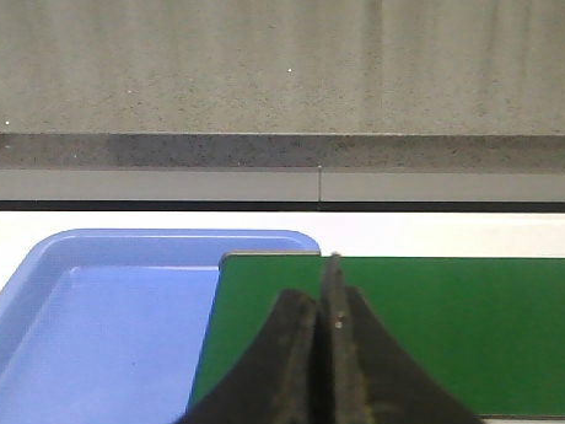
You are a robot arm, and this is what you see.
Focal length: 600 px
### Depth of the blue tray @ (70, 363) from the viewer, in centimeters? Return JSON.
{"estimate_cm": 47.5}

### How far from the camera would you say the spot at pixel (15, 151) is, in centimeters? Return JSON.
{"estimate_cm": 61.8}

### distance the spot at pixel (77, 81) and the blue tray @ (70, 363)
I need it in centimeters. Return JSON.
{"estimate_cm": 36.9}

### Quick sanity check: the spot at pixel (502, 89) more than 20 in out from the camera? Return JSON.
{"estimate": true}

